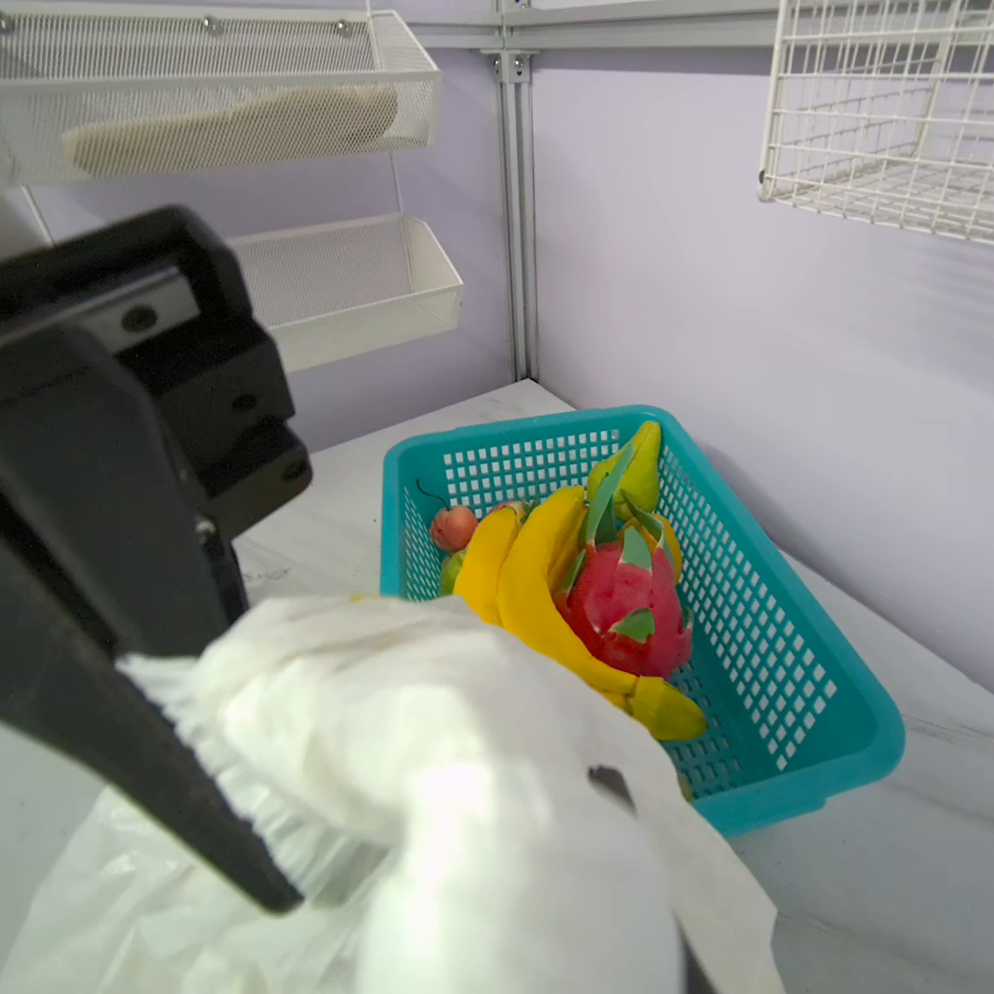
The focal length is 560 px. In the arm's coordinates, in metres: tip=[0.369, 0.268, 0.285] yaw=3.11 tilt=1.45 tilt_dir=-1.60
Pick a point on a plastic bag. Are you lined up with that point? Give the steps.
Plastic bag: pixel (494, 909)
Spot straight below the gripper: below the picture
Gap right in the picture ~ -0.007 m
Gap up in the picture ~ -0.026 m, after correcting for the viewing angle (in raw pixels, the point is above the landing spot)
Picture right, in the arm's axes = (cos(yaw), sin(yaw)) = (cos(3.11), sin(3.11)) = (-1.000, 0.032)
Picture up, in the arm's axes = (-sin(yaw), cos(yaw)) = (-0.032, -1.000)
Move = gap right * picture right + gap up * picture up = -0.007 * (-1.000, 0.032) + (-0.026) * (-0.032, -1.000) = (0.008, 0.026) m
Goal = tip + move = (0.369, 0.268) + (0.008, 0.026) = (0.377, 0.294) m
Length of the move = sqrt(0.008**2 + 0.026**2) = 0.027 m
Lined up (within 0.02 m)? 0.027 >= 0.02, so no
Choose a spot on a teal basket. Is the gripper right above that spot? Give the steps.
Teal basket: pixel (803, 736)
Spot straight below the gripper: below the picture
Gap right in the picture ~ 0.149 m
Gap up in the picture ~ 0.147 m
Picture right, in the arm's axes = (cos(yaw), sin(yaw)) = (cos(3.11), sin(3.11)) = (-1.000, 0.032)
Picture up, in the arm's axes = (-sin(yaw), cos(yaw)) = (-0.032, -1.000)
Move = gap right * picture right + gap up * picture up = 0.149 * (-1.000, 0.032) + 0.147 * (-0.032, -1.000) = (-0.154, -0.142) m
Goal = tip + move = (0.369, 0.268) + (-0.154, -0.142) = (0.215, 0.126) m
Length of the move = sqrt((-0.154)**2 + (-0.142)**2) = 0.209 m
Lined up (within 0.02 m)? 0.209 >= 0.02, so no
